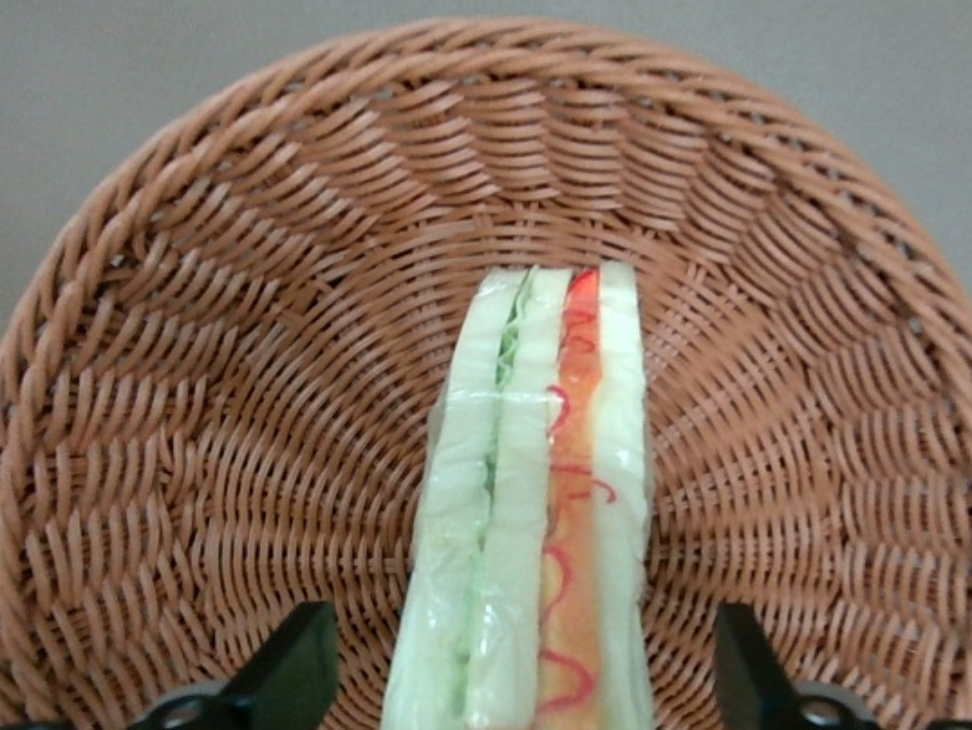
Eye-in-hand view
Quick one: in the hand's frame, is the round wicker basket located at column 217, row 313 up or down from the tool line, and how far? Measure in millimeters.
Move the gripper 67 millimeters up.
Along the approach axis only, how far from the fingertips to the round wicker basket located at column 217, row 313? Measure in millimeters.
About 69 millimeters, forward only.
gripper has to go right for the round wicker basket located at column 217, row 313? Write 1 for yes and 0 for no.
0
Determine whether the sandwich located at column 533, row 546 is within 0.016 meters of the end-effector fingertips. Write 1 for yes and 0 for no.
0
